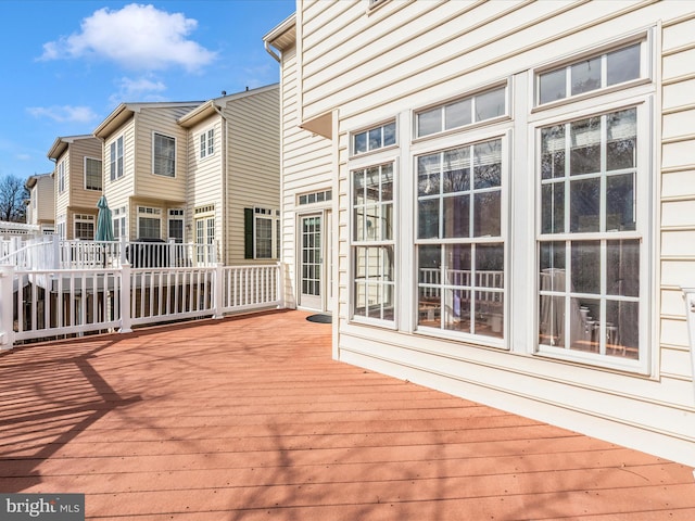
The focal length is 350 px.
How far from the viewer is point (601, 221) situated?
203 centimetres

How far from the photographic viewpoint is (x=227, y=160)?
360 inches

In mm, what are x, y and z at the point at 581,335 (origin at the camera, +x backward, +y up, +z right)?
(-2135, -460, 1427)

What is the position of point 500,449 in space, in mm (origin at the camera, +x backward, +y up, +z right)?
(-1949, -1055, 849)

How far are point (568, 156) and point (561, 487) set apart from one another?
1.81 m

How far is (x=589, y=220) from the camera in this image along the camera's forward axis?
207cm

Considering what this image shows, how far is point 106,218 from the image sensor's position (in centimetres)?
903

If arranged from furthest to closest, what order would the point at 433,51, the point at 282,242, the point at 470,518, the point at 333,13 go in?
the point at 282,242, the point at 333,13, the point at 433,51, the point at 470,518

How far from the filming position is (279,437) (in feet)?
6.79

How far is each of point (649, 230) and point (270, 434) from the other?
7.91 feet

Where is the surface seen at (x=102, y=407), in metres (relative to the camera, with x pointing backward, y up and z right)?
(-2.47, -1.04, -1.73)

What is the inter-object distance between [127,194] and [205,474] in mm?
10529

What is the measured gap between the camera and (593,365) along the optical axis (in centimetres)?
205

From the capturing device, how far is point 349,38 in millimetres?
3416

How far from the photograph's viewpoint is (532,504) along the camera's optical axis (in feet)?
5.02

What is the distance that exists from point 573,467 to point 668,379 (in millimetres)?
676

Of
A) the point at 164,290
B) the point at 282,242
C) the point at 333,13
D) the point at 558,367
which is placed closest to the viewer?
the point at 558,367

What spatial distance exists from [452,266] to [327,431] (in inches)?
58.8

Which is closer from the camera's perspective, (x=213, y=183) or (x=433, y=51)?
(x=433, y=51)

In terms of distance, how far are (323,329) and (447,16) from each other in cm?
389

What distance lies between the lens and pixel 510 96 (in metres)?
2.35

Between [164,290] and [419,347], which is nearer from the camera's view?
[419,347]

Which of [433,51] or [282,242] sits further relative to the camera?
[282,242]
